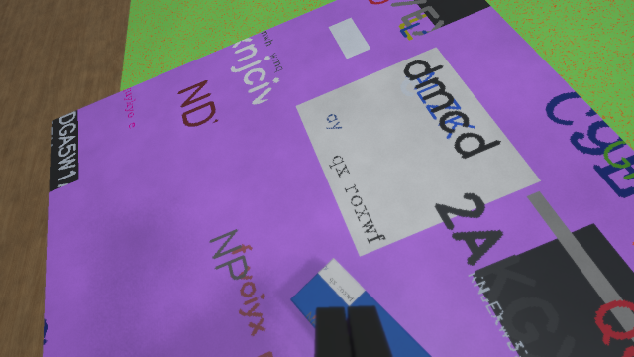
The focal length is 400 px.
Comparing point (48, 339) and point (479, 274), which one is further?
point (48, 339)

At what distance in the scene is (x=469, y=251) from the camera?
220 mm

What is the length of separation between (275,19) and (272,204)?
0.183 meters

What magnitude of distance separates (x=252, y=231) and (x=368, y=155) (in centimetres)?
8.9

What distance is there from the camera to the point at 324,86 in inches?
11.83

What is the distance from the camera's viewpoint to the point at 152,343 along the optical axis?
0.763 feet

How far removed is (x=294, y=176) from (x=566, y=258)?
161mm

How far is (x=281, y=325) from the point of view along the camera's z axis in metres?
0.222

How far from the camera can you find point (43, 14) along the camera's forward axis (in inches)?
81.72

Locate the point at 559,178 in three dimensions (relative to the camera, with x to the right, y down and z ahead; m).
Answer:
(0.137, 0.000, 0.229)

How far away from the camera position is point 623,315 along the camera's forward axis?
190mm

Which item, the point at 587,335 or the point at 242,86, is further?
the point at 242,86

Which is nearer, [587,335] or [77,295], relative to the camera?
[587,335]

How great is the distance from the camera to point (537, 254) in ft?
0.693

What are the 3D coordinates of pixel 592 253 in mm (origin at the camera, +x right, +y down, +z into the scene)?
(141, 38, 206)

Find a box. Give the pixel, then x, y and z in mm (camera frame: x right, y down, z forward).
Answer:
(350,293), at (16, 56, 197)

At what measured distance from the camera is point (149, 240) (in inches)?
10.53

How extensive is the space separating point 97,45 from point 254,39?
1833 millimetres
